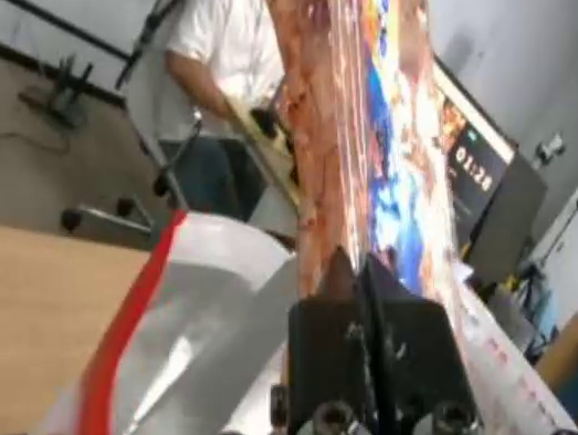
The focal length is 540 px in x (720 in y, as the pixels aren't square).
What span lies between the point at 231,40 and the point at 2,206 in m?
1.043

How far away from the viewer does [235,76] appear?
2131 mm

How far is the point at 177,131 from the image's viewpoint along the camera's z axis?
2.132m

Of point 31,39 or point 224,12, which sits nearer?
point 224,12

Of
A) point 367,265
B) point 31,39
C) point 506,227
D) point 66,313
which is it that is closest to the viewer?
point 367,265

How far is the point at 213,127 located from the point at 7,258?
1.513 m

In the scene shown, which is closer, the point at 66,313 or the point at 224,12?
the point at 66,313

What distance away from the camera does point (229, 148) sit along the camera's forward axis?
217.2cm

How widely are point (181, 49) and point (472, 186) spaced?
1.085m

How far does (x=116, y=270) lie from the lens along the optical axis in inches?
30.61

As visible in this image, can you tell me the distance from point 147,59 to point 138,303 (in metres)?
2.025

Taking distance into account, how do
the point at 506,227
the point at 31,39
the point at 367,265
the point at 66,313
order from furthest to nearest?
1. the point at 31,39
2. the point at 506,227
3. the point at 66,313
4. the point at 367,265

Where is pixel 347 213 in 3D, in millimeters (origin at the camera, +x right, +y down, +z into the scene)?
(15, -1, 139)

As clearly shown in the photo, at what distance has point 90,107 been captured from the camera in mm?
3266

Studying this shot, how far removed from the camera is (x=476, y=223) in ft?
5.005

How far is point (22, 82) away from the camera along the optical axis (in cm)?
296.3

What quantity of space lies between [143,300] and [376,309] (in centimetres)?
15.8

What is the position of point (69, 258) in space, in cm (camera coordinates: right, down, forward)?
(-29.1, 4.2, 72.5)

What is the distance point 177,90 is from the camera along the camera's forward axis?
2110 millimetres

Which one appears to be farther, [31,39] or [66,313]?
[31,39]

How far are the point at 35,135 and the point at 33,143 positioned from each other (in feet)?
0.221

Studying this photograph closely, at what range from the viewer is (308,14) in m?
0.148

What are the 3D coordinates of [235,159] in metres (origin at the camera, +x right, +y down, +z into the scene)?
(-0.207, -0.169, 2.189)
